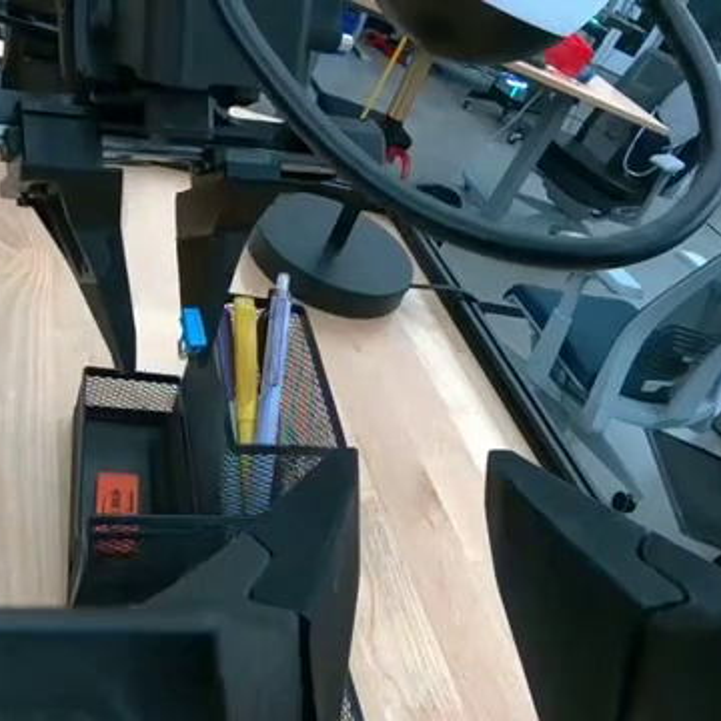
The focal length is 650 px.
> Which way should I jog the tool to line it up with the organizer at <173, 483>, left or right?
left
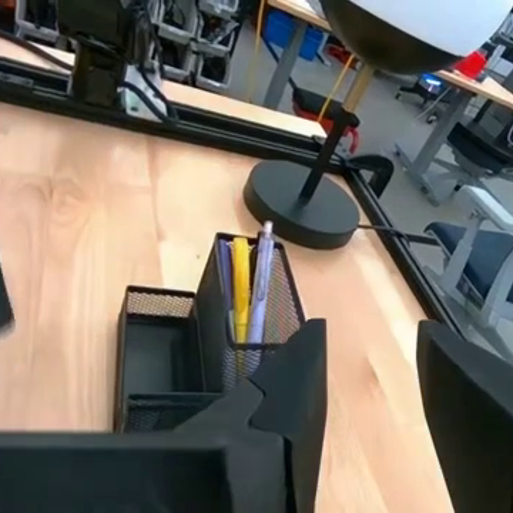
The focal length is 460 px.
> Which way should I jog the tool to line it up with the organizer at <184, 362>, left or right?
left
